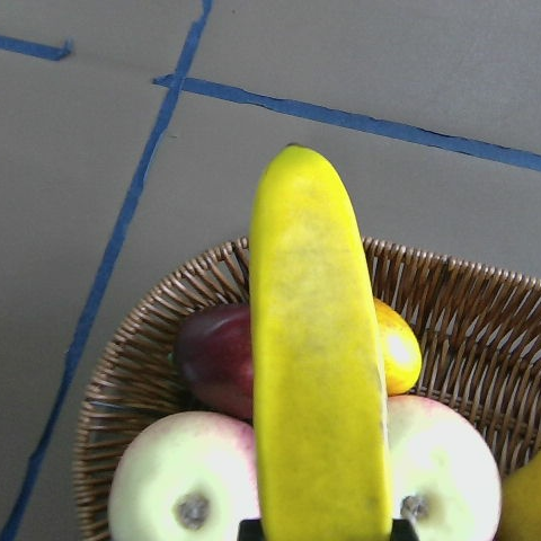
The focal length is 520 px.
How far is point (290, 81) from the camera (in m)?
0.337
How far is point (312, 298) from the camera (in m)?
0.124
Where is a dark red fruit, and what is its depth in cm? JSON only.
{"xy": [212, 348], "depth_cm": 24.9}
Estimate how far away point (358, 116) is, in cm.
32.4
